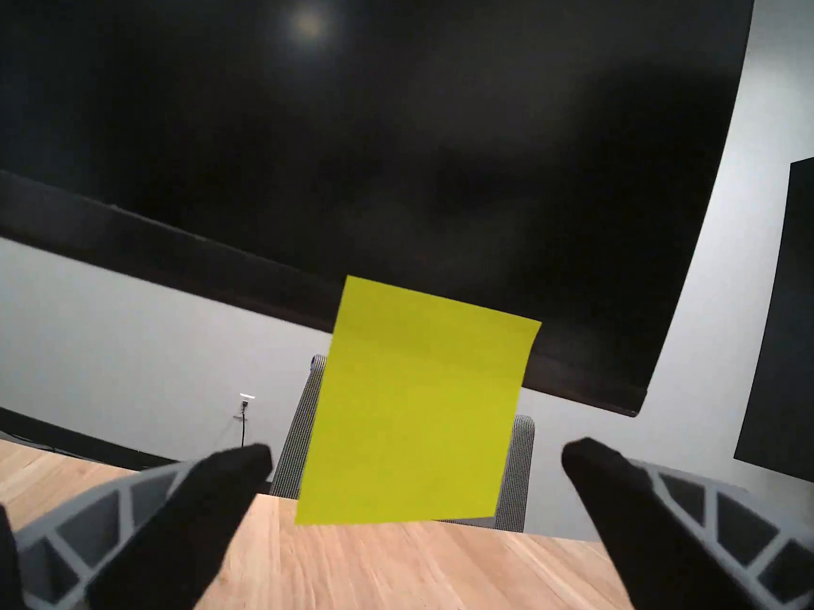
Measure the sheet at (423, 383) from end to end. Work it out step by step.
Actual size ~ 7.5 cm
Endpoints: (390, 522), (444, 298)
Apparent size = sqrt((444 - 390)**2 + (522 - 298)**2) = 230 px
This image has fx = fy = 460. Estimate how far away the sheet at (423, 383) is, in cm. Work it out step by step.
Distance = focal length * actual size / apparent size = 460 * 7.5 / 230 = 15.0 cm
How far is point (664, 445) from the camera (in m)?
1.673
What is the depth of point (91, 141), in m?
0.092
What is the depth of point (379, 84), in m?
0.122
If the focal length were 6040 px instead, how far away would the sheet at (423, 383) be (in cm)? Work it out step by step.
Distance = focal length * actual size / apparent size = 6040 * 7.5 / 230 = 197.0 cm
